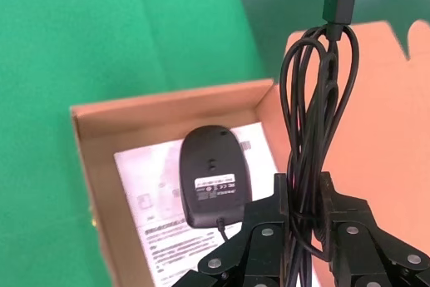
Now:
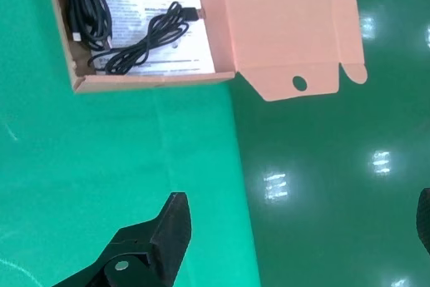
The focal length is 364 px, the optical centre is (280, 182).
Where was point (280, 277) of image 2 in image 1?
out of view
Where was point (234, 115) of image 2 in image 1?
out of view
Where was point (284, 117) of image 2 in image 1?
out of view
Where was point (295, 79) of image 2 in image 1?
out of view
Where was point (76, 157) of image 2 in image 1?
out of view
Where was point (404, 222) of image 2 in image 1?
out of view
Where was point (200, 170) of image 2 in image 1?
out of view
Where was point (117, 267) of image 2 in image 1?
on the gripper
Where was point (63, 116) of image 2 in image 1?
out of view
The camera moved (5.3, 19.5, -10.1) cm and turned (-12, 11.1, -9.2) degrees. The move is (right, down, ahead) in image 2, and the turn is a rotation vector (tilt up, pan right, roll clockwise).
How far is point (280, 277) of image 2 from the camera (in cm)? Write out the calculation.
Same point in image 1: out of view, so can't triangulate
Estimated depth ≈ 55.2 cm
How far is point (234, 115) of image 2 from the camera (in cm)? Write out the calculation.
Same point in image 1: out of view, so can't triangulate
Estimated depth ≈ 50.3 cm
